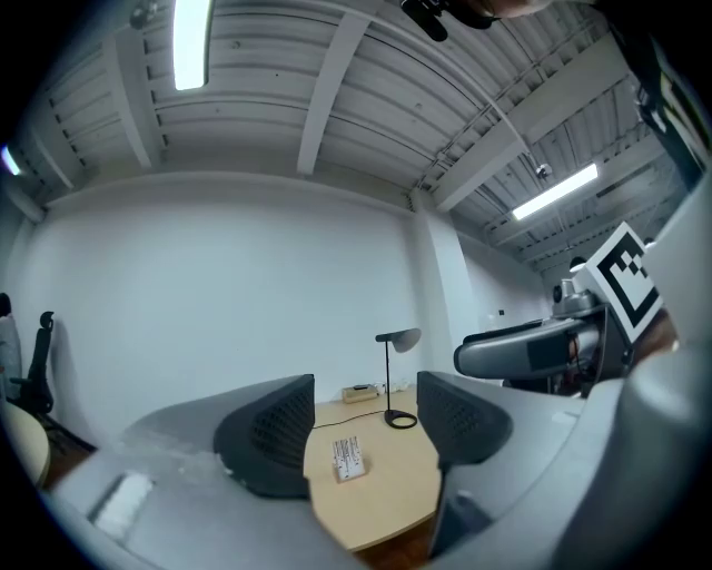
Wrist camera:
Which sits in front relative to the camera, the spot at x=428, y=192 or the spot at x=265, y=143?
spot at x=265, y=143

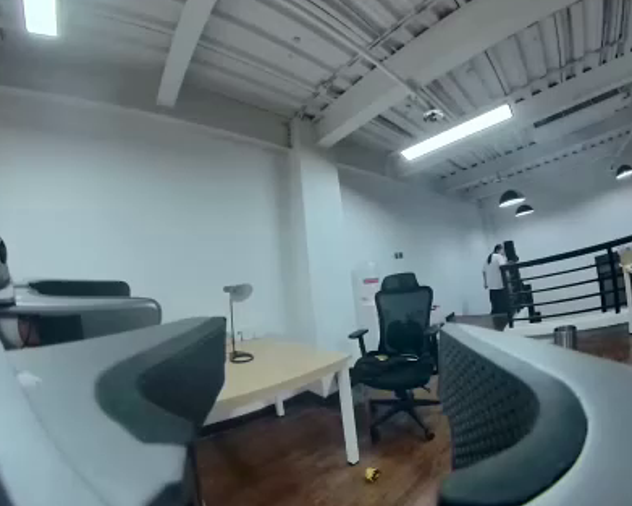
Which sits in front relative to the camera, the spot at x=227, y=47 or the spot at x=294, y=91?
spot at x=227, y=47

